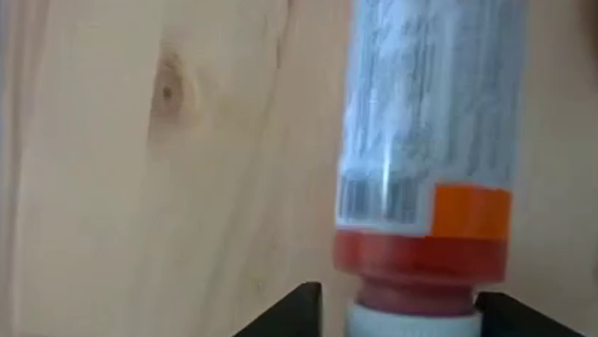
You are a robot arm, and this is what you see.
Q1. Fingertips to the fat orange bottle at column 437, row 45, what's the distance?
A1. roughly 5.6 centimeters

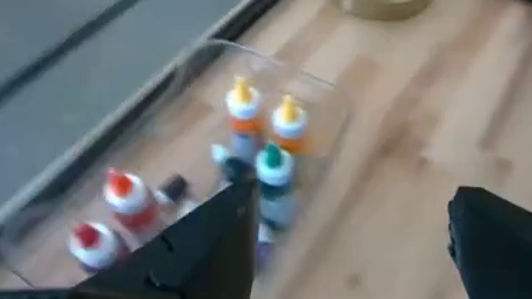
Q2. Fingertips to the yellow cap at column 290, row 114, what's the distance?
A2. roughly 31.1 centimeters

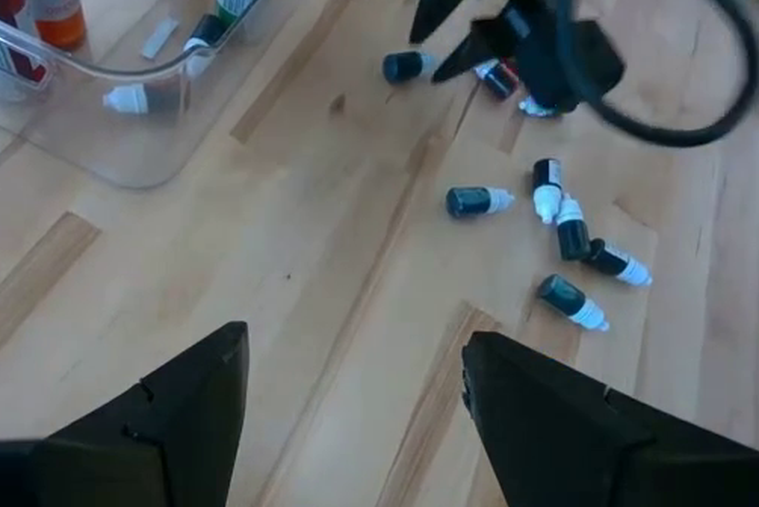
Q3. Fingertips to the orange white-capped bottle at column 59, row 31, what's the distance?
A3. roughly 28.2 centimeters

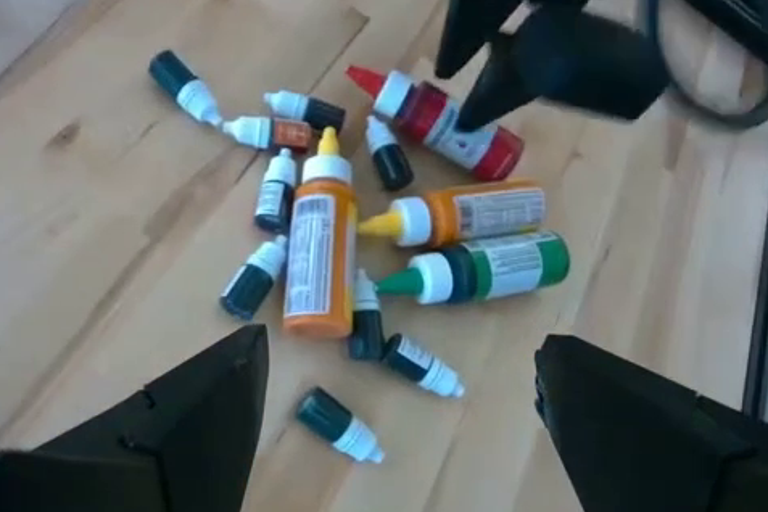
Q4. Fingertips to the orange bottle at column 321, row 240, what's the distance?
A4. roughly 15.1 centimeters

